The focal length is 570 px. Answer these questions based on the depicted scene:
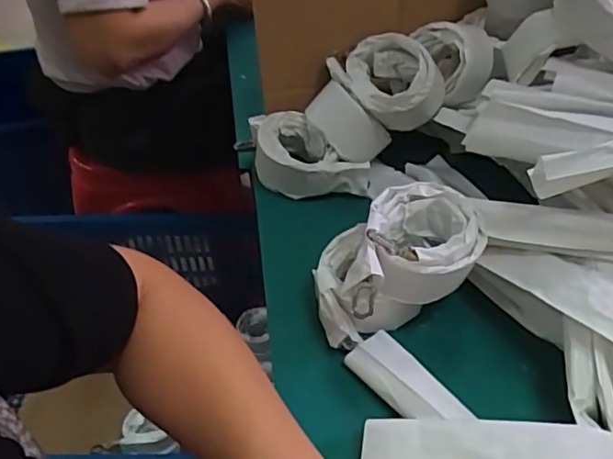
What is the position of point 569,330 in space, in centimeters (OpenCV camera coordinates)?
(20.0, 7.6, 42.7)

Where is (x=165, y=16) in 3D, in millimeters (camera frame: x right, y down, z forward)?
(-199, -301, 806)

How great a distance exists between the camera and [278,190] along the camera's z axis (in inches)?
25.02

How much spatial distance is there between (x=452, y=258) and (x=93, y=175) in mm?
918

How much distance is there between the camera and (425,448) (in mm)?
385

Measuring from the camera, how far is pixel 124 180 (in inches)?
44.61

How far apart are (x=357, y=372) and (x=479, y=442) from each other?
11.4 centimetres

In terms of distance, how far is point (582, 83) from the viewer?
49.6 centimetres

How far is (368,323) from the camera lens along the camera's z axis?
0.48 meters

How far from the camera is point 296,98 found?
2.207 ft

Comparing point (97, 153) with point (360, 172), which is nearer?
point (360, 172)

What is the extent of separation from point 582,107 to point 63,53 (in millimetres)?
769

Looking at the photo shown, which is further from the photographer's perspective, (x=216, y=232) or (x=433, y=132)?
(x=216, y=232)

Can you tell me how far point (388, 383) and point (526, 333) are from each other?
0.14m

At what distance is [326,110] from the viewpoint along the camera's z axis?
0.63 meters

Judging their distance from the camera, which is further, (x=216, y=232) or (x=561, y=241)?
(x=216, y=232)

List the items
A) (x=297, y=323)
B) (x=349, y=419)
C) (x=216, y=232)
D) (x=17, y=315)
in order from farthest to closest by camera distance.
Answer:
1. (x=216, y=232)
2. (x=297, y=323)
3. (x=349, y=419)
4. (x=17, y=315)

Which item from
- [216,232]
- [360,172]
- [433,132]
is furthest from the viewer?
[216,232]

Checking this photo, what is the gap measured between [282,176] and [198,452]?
1.113 feet

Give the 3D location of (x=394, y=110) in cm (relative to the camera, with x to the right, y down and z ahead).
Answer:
(8.9, -12.1, 57.3)

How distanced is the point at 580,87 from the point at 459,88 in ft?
0.42

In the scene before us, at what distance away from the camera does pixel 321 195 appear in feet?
2.04

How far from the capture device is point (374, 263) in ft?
1.40
